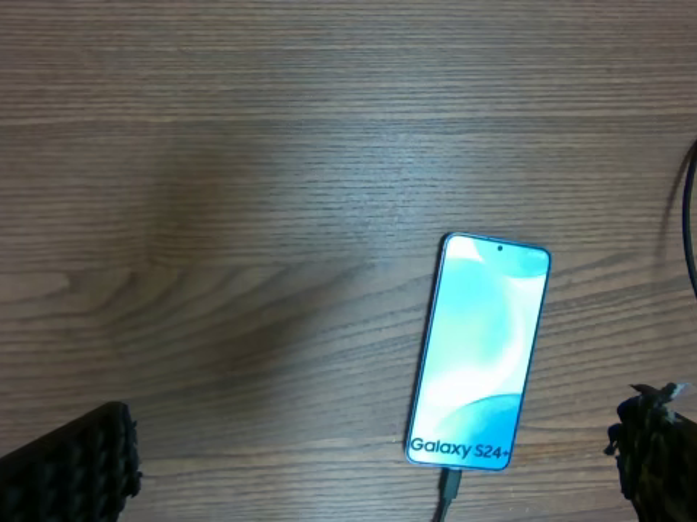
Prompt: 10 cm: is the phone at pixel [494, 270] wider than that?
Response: no

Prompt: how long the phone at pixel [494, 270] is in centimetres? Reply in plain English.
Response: End to end, the phone at pixel [494, 270] spans about 15.8 cm.

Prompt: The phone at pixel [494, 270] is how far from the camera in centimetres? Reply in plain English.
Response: Looking through the camera, the phone at pixel [494, 270] is about 31.0 cm away.

